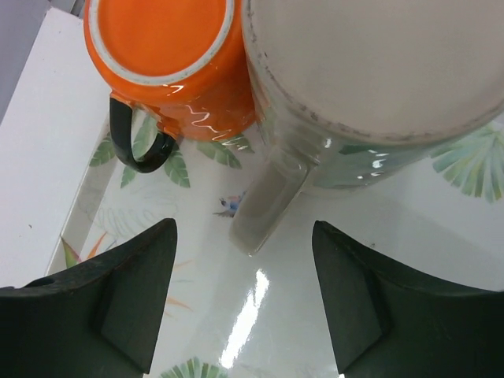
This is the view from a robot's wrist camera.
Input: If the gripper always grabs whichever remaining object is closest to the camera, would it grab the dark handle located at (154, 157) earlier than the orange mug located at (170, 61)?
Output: No
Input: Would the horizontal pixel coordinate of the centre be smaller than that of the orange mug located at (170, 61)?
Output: No
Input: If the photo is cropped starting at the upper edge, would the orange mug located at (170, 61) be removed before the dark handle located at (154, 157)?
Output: Yes
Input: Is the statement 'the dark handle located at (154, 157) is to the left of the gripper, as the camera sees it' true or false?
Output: True
